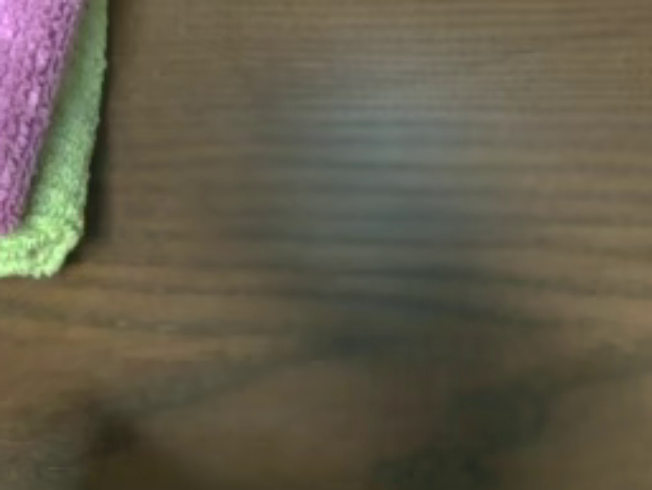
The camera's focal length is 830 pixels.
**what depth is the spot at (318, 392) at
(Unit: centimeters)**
19.0 cm.

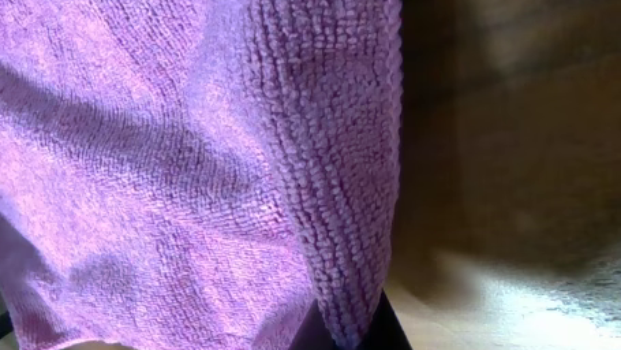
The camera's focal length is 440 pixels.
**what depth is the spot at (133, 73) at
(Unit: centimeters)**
13.1 cm.

